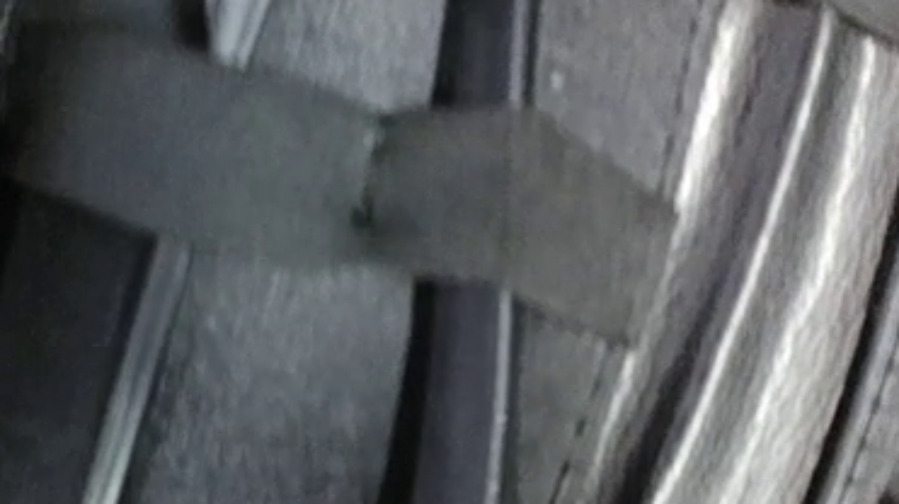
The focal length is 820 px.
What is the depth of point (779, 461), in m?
0.097
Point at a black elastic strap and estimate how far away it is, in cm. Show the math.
Position in the image: (265, 165)
Edge pixels: (317, 266), (353, 102)
Size in the image = sqrt((353 - 317)^2 + (266 - 102)^2) = 168 px
Actual size: about 1.7 cm
Depth = focal length * actual size / size in the image = 820 * 1.7 / 168 = 8.3 cm
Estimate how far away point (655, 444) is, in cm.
9.8
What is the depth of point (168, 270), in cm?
8.9
